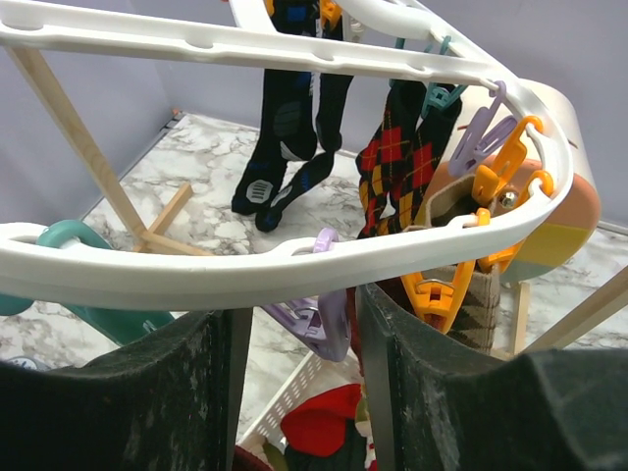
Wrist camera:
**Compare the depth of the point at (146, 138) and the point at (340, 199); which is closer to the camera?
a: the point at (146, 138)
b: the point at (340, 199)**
b

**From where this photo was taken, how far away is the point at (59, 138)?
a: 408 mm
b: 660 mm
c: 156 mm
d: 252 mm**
b

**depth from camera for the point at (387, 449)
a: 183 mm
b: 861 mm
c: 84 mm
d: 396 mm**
c

